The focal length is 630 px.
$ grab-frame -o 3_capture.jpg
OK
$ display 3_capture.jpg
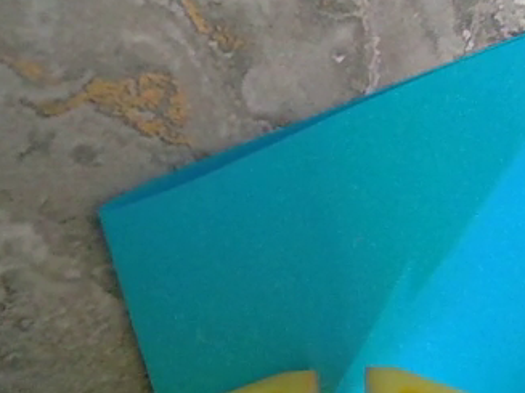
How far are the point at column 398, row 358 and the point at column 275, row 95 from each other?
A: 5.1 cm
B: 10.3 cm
A

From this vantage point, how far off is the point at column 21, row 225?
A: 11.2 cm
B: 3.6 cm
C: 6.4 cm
C

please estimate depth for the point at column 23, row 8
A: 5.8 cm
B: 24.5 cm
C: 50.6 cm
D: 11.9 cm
A

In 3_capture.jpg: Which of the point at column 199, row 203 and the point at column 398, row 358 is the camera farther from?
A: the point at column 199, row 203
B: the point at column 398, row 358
B

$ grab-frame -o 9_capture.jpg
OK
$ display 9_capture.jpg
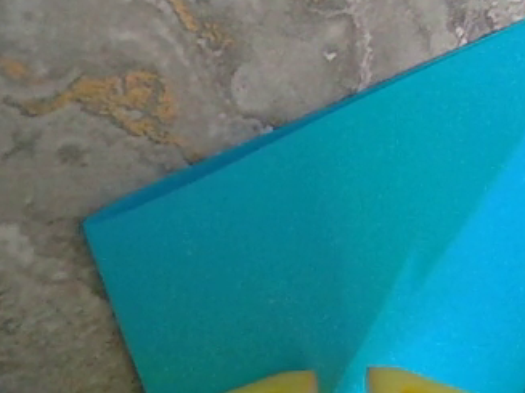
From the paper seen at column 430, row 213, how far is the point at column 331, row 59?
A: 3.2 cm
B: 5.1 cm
A

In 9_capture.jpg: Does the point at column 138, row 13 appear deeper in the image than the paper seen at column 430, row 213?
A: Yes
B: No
B

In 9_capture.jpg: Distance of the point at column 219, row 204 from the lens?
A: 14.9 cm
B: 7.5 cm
B

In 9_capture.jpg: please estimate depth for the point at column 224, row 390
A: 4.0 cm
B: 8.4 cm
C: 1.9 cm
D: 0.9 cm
B

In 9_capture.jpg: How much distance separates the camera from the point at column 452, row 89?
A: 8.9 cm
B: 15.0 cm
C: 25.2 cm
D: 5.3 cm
A

